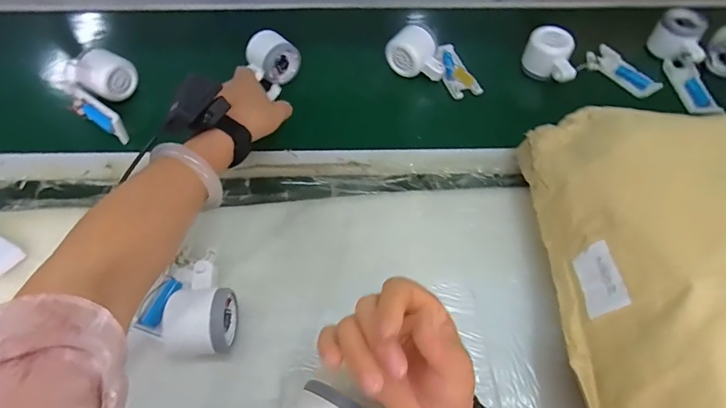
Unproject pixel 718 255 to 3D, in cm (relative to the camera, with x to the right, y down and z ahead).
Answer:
(26.3, 3.8, 32.1)

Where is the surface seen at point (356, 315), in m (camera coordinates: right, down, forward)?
(-0.004, 0.072, 0.278)

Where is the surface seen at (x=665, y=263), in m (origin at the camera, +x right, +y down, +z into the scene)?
(0.233, 0.046, 0.335)

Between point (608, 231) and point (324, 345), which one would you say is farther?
point (608, 231)

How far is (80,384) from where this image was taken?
22.5 cm

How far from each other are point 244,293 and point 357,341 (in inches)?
9.04

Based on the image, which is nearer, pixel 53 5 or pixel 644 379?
pixel 644 379

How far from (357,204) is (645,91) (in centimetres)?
44.0

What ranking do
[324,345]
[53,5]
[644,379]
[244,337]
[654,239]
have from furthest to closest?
[53,5] → [244,337] → [654,239] → [644,379] → [324,345]

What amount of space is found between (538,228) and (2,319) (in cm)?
44.3

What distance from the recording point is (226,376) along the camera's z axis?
44.4 centimetres

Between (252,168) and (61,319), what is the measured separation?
1.026ft

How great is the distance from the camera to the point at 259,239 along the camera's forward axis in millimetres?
481

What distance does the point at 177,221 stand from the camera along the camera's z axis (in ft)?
1.16

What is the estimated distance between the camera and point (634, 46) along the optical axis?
0.66 metres

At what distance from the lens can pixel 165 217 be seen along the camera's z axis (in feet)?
1.12

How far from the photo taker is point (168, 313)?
0.39 metres

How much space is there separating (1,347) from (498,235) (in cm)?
41.5

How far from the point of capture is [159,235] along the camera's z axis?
1.096 ft

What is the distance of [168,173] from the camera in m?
0.35

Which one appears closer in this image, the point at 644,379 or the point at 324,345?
the point at 324,345

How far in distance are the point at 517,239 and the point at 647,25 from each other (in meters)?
0.44

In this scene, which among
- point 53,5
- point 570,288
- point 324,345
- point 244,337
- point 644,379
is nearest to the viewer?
point 324,345
